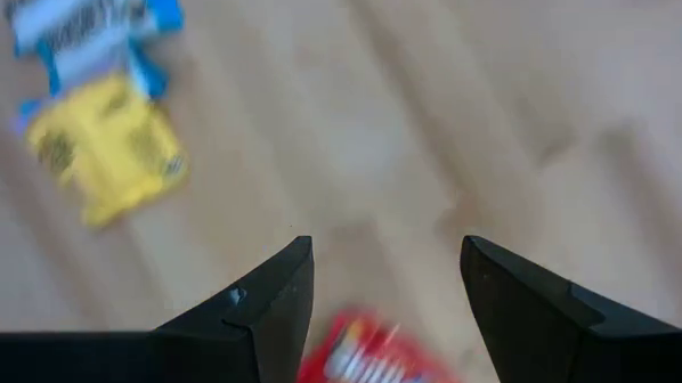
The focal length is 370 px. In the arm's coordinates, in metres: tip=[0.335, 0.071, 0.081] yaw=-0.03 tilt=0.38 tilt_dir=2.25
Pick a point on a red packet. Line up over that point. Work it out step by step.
Red packet: pixel (371, 365)
Spot straight below the gripper: (425, 217)
Error right in the picture ≈ -0.027 m
Error up in the picture ≈ -0.084 m
Picture right, in the arm's axes = (cos(yaw), sin(yaw)) = (cos(-0.03), sin(-0.03)) = (1.000, -0.030)
Picture up, in the arm's axes = (-sin(yaw), cos(yaw)) = (0.030, 1.000)
Move = error right × picture right + error up × picture up = -0.027 × (1.000, -0.030) + (-0.084) × (0.030, 1.000) = (-0.030, -0.083) m
New position = tip + move = (0.335, 0.071) + (-0.030, -0.083) = (0.305, -0.012) m
Length of the move = √((-0.030)² + (-0.083)²) = 0.088 m
Lined up already (within 0.02 m)? 0.088 ≥ 0.02, so no
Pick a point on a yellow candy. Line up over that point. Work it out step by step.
Yellow candy: pixel (99, 137)
Spot straight below the gripper: (425, 217)
Error right in the picture ≈ -0.179 m
Error up in the picture ≈ 0.042 m
Picture right, in the arm's axes = (cos(yaw), sin(yaw)) = (cos(-0.03), sin(-0.03)) = (1.000, -0.030)
Picture up, in the arm's axes = (-sin(yaw), cos(yaw)) = (0.030, 1.000)
Move = error right × picture right + error up × picture up = -0.179 × (1.000, -0.030) + 0.042 × (0.030, 1.000) = (-0.178, 0.047) m
New position = tip + move = (0.335, 0.071) + (-0.178, 0.047) = (0.157, 0.118) m
Length of the move = √((-0.178)² + 0.047²) = 0.184 m
Lined up already (within 0.02 m)? 0.184 ≥ 0.02, so no
